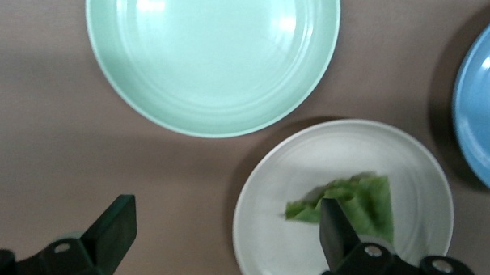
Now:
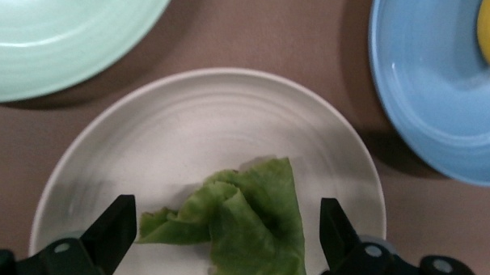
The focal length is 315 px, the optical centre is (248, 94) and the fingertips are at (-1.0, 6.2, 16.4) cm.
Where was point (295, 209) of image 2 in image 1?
[389, 209]
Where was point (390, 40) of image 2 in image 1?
[469, 99]
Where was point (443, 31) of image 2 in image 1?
out of view
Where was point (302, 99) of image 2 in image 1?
[398, 139]
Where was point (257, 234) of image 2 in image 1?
[364, 224]
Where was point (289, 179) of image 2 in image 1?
[386, 191]
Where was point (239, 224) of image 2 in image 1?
[353, 217]
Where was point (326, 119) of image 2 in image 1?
[414, 151]
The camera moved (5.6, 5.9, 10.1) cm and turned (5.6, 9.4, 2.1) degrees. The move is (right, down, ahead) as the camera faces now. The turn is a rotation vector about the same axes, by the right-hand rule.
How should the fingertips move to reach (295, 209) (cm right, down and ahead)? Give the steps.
In image 1: (389, 209)
Lens distortion: small
Without the rotation = (389, 209) rotated by (-5.6, -9.4, -2.1) degrees = (339, 233)
Parallax in x = 339 − 295 = 44 px
Pixels from centre = 339 − 248 = 91 px
Depth = (focal length × move right − pixels from centre × move ahead) / parallax = (315 × 5.6 − 91 × 10.1) / 44 = (1764 − 919.1) / 44 = 844.9 / 44 = 19.2 cm
Right of the camera = (x − centre x) × depth / focal length = (295 − 248) × 19.2 / 315 = 2.9 cm
Down from the camera = (y − centre y) × depth / focal length = (209 − 94) × 19.2 / 315 = 7.0 cm
Offset = (right, down, depth) − fingertips = (2.9, 7.0, 19.2) − (-1.0, 6.2, 16.4) = (3.9, 0.8, 2.8) cm
If I closed now, would that point be between the fingertips? no
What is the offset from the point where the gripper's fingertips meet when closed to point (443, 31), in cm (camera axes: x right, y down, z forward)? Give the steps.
In image 1: out of view, so can't triangulate
Estimated depth ≈ 22.2 cm
Right of the camera ≈ 13.9 cm
Down from the camera ≈ -4.5 cm
Offset = (right, down, depth) − fingertips = (13.9, -4.5, 22.2) − (-1.0, 6.2, 16.4) = (14.9, -10.7, 5.8) cm
If I closed now, would that point be between the fingertips? no
